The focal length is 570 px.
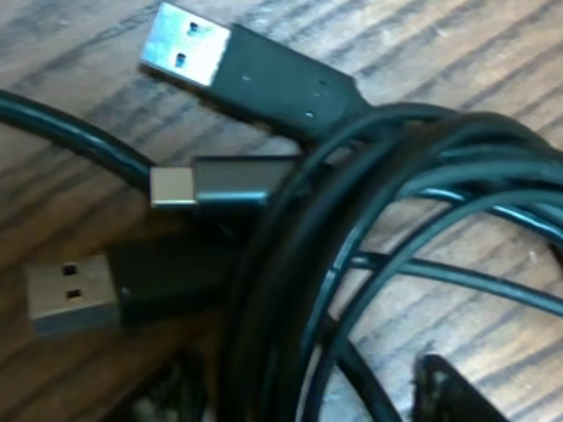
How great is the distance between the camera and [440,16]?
0.113m

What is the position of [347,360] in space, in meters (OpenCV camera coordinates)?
(0.013, 0.029, 0.112)

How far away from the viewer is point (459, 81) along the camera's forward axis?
0.376 feet

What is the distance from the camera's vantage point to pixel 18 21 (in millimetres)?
100

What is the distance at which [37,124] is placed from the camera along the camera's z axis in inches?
3.94

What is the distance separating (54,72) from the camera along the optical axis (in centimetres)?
10.2

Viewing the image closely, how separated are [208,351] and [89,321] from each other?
24mm

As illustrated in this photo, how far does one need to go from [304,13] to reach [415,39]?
2.4cm

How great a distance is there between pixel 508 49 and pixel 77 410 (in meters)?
0.111

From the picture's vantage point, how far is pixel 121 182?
10.5 cm

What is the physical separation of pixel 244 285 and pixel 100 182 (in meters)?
0.033

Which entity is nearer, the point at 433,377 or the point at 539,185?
the point at 433,377

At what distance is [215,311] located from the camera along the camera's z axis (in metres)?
0.109

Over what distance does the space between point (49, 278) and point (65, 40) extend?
0.136ft

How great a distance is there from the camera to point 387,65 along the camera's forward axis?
0.112 meters

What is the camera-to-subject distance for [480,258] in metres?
0.119

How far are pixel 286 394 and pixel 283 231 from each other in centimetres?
2.7

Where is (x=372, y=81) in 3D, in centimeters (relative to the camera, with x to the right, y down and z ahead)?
(1.8, -2.6, 11.1)

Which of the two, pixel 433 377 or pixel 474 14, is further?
pixel 474 14

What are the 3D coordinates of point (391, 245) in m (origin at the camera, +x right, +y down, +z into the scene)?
(0.022, 0.007, 0.114)

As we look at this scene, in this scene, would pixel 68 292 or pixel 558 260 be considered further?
pixel 558 260
